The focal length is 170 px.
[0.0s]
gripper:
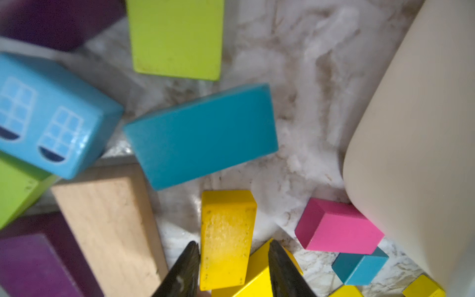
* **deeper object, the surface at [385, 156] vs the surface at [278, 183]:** the surface at [278, 183]
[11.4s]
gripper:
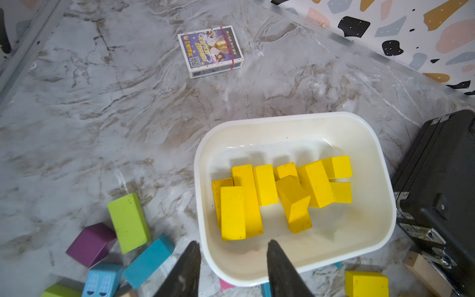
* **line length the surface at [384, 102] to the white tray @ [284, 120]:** 10 inches
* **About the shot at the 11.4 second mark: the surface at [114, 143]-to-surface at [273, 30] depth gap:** 3 inches
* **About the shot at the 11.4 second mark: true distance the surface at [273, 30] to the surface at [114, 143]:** 12 inches
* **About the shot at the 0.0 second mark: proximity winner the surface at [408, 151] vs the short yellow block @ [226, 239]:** the surface at [408, 151]
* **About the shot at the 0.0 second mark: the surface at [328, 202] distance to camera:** 4 inches
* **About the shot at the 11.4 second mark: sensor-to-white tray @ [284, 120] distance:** 8 inches
